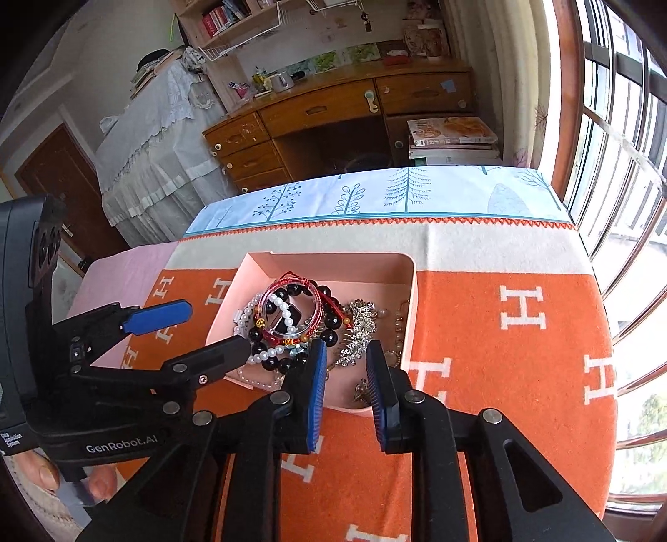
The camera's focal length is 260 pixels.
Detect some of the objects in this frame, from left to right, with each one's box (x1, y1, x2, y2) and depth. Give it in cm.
1. white cloth cover: [96, 62, 238, 247], 103.3 cm
2. wooden desk: [204, 59, 475, 192], 62.2 cm
3. pink tray: [206, 253, 417, 415], 23.6 cm
4. white pearl bracelet: [268, 294, 296, 334], 22.3 cm
5. silver rhinestone jewelry: [334, 299, 378, 367], 21.2 cm
6. stacked book: [407, 117, 502, 166], 55.0 cm

